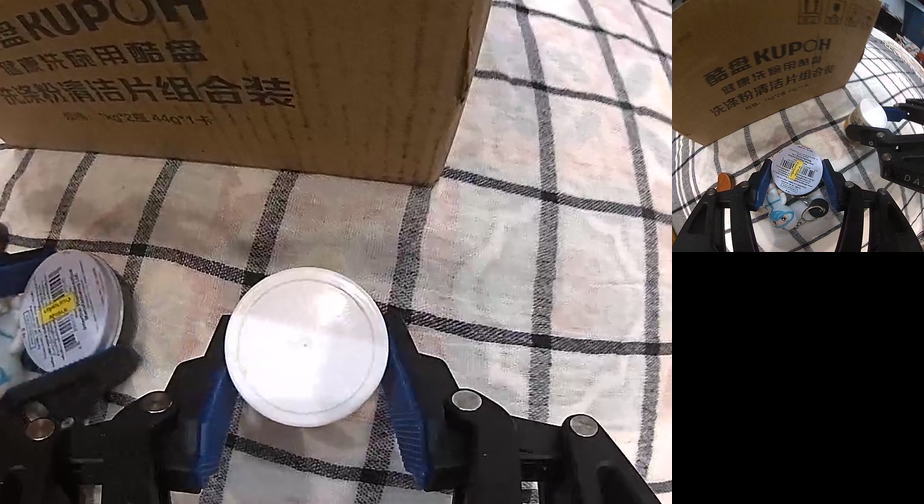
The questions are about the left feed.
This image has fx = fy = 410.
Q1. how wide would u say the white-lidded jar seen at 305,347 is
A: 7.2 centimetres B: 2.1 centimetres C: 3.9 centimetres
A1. C

